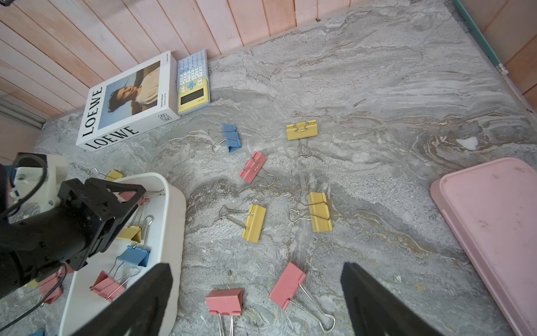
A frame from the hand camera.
> Measure how far the yellow binder clip located at (256, 212) is from the gripper's fingertips. No need to be exact.
19 centimeters
> The pink binder clip located at (250, 169): how far in front of the fingers, along the direction the hand points? No need to be exact.
22 centimeters
> Can you confirm the jaws are lined up with the pink binder clip located at (250, 169) to within 4 centimeters?
no
